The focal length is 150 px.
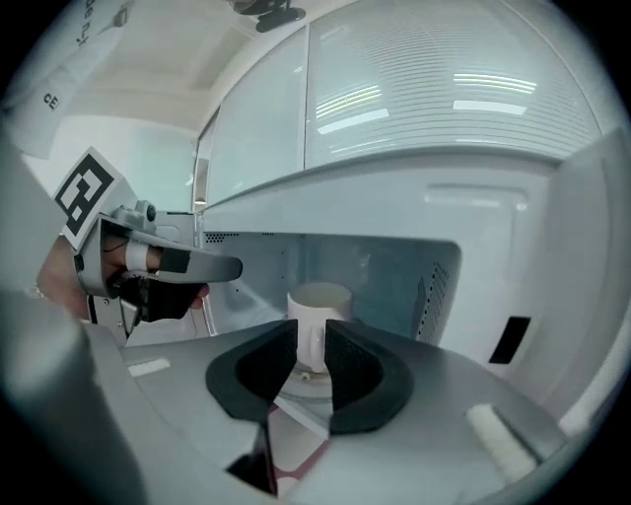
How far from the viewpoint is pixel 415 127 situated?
0.29 metres

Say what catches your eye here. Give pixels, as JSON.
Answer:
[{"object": "white cup", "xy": [318, 315]}]

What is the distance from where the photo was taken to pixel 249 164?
2.396 feet

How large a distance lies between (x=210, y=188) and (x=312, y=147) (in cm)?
120.9

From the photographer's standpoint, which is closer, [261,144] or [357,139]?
[357,139]

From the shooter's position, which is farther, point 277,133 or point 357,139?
point 277,133

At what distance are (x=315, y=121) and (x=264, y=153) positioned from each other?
31.3 cm

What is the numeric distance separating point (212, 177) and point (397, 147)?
1487 millimetres

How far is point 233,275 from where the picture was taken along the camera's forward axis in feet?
0.43

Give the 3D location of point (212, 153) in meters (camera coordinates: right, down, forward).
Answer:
(-1.026, -0.963, 1.154)

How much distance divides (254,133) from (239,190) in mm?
354

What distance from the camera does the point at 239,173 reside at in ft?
2.66

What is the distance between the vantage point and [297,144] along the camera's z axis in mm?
514

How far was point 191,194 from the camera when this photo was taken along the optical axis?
184.4 cm

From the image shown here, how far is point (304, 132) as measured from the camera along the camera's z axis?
0.49 meters

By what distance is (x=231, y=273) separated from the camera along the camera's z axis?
0.13 meters

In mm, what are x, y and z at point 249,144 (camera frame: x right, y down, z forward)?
(-386, -621, 728)
